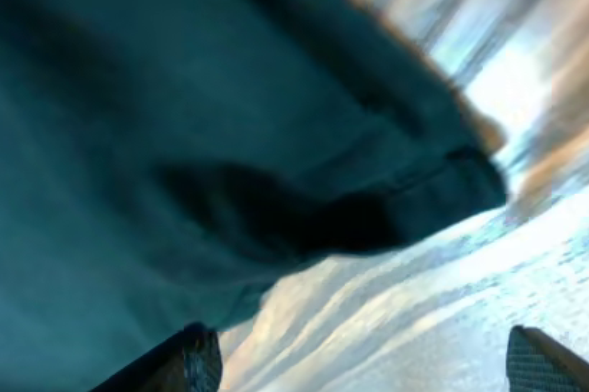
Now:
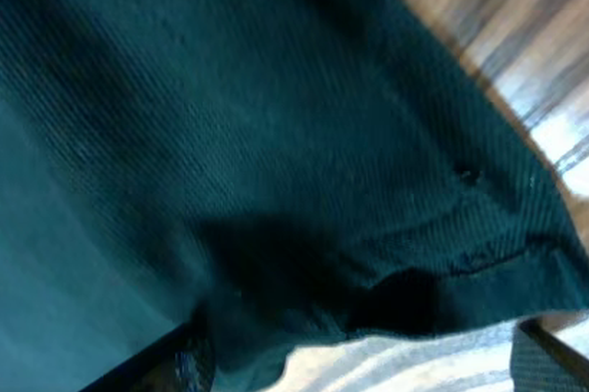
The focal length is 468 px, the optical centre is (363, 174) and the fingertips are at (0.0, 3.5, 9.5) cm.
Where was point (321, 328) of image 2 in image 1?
[280, 255]
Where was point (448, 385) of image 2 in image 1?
[409, 311]
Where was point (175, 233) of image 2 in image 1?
[143, 184]
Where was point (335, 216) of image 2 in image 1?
[271, 155]
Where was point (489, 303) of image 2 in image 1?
[421, 214]
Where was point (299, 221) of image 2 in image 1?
[244, 163]
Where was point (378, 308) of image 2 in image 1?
[325, 231]
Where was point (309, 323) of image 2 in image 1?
[270, 253]
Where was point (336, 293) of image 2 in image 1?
[286, 224]
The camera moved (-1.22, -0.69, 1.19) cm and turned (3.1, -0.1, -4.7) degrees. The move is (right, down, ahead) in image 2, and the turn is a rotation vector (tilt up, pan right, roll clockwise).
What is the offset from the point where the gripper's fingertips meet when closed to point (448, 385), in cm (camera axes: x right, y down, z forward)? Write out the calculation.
Match in image 1: (409, 311)
Lens distortion: small
With the camera's turn undone = (409, 311) rotated by (-3.1, 0.1, 4.7) degrees = (398, 342)
Shift in x = 398 - 448 = -50 px
Pixels from centre = 398 - 363 = 35 px
Depth = (focal length × move right - pixels from centre × move ahead) / shift = (468 × (-1.22) - 35 × 1.19) / (-50) = (-570.96 - 41.65) / (-50) = -612.61 / (-50) = 12.3 cm
Right of the camera = (x - centre x) × depth / focal length = (448 - 363) × 12.3 / 468 = 2.2 cm
Down from the camera = (y - centre y) × depth / focal length = (385 - 174) × 12.3 / 468 = 5.5 cm
Offset = (right, down, depth) - fingertips = (2.2, 5.5, 12.3) - (0.0, 3.5, 9.5) = (2.2, 2.0, 2.8) cm
Would the fingertips close on that exact spot? no
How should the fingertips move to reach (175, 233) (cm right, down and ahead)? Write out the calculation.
Match in image 1: (143, 184)
Lens distortion: small
With the camera's turn undone = (143, 184) rotated by (-3.1, 0.1, 4.7) degrees = (143, 191)
Shift in y = 191 - 233 = -42 px
Pixels from centre = 191 - 174 = 17 px
Depth = (focal length × move down - pixels from centre × move ahead) / shift = (468 × (-0.69) - 17 × 1.19) / (-42) = (-322.92 - 20.23) / (-42) = -343.15 / (-42) = 8.2 cm
Right of the camera = (x - centre x) × depth / focal length = (175 - 363) × 8.2 / 468 = -3.3 cm
Down from the camera = (y - centre y) × depth / focal length = (233 - 174) × 8.2 / 468 = 1.0 cm
Offset = (right, down, depth) - fingertips = (-3.3, 1.0, 8.2) - (0.0, 3.5, 9.5) = (-3.3, -2.5, -1.3) cm
Would the fingertips close on that exact spot? no
